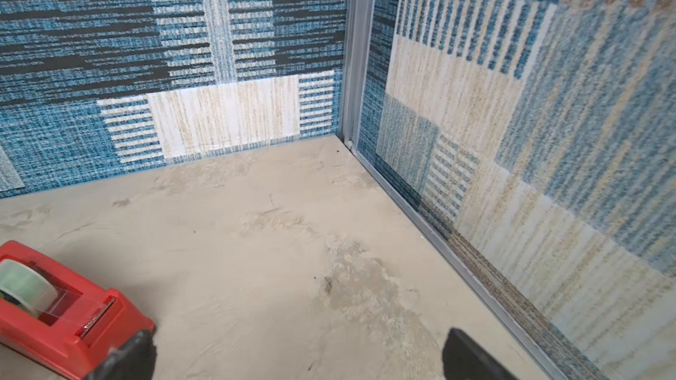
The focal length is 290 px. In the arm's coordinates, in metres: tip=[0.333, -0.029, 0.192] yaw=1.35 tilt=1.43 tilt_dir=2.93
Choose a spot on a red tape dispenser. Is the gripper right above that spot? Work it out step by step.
Red tape dispenser: at (43, 309)
Spot straight below the gripper: below the image
Gap right in the image ≈ -0.214 m
Gap up in the image ≈ 0.092 m
Image right, in the arm's axes = (cos(yaw), sin(yaw)) = (cos(1.35), sin(1.35)) = (0.219, 0.976)
Image up, in the arm's axes = (-sin(yaw), cos(yaw)) = (-0.976, 0.219)
Move = gap right × image right + gap up × image up = -0.214 × (0.219, 0.976) + 0.092 × (-0.976, 0.219) = (-0.137, -0.189) m
New position = tip + move = (0.333, -0.029) + (-0.137, -0.189) = (0.196, -0.218) m
Length of the move = √((-0.137)² + (-0.189)²) = 0.233 m
Lined up (within 0.02 m)? 0.233 ≥ 0.02, so no
